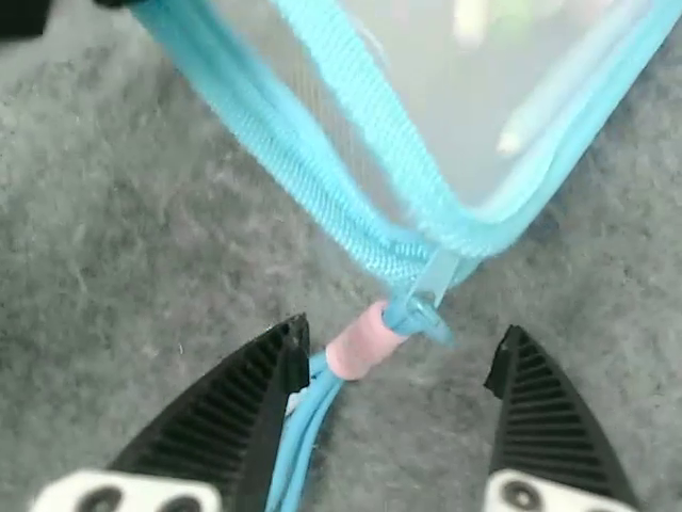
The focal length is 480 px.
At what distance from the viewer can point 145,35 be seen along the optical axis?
0.19 m

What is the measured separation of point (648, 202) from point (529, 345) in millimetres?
127

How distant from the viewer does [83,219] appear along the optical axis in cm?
18.3

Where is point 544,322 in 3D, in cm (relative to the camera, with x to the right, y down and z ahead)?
(7.8, 2.7, 19.5)

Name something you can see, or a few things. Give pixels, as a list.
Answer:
- blue cord (298,448)

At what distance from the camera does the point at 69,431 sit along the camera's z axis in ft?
0.58

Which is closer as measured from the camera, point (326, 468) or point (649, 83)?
point (326, 468)

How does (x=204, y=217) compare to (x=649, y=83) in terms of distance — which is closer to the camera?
(x=204, y=217)

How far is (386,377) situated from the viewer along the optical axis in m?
0.19

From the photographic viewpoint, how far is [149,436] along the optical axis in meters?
0.08

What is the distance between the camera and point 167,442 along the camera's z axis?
83 millimetres

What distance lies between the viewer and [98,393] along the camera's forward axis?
178 millimetres

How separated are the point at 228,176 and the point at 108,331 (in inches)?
2.89

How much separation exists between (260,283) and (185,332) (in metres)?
0.03

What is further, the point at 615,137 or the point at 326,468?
the point at 615,137

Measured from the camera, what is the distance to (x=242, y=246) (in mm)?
187

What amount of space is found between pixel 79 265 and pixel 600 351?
20.7 centimetres

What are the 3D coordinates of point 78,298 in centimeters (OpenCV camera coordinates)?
(-10.2, 1.6, 18.0)
